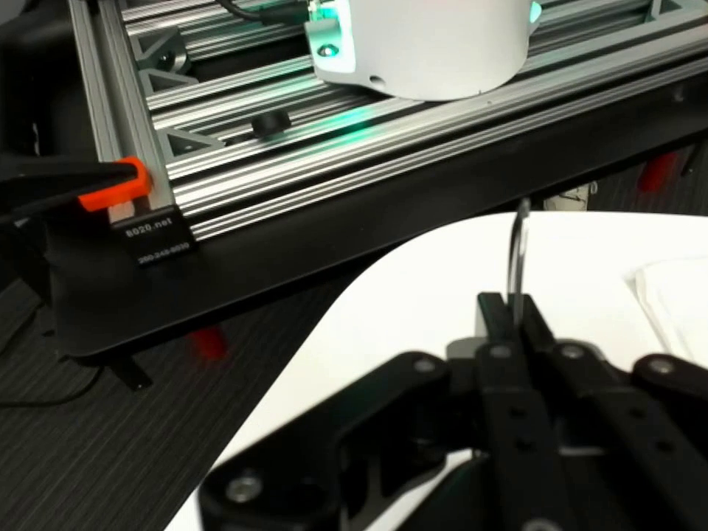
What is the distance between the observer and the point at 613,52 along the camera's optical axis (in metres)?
0.394

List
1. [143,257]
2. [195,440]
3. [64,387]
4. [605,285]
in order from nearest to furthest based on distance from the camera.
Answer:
[605,285], [143,257], [195,440], [64,387]

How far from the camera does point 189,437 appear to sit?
106.9cm

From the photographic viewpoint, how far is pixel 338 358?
0.299 metres

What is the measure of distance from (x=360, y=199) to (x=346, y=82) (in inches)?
3.41

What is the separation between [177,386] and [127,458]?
0.156 meters

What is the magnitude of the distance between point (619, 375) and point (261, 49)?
1.469 ft

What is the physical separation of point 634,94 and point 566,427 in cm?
37.8

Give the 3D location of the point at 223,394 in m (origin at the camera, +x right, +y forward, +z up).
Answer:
(-0.261, 1.119, -0.261)

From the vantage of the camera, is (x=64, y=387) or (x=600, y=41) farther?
(x=64, y=387)

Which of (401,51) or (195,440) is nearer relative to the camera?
(401,51)

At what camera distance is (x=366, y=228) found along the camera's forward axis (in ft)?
1.160

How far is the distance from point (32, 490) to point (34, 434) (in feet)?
0.361

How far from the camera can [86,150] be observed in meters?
0.421

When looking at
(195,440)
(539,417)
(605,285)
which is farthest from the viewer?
(195,440)

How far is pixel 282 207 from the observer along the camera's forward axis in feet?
1.184

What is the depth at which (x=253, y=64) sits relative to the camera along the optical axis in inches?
18.69

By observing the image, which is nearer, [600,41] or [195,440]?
[600,41]

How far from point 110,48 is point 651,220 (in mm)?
413

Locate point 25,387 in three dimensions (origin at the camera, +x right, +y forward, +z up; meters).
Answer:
(-0.665, 1.170, -0.249)

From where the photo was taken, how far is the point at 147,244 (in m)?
0.338

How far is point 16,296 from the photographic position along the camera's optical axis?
4.314 ft

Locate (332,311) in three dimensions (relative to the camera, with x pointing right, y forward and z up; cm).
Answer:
(-1.2, 31.7, -2.7)
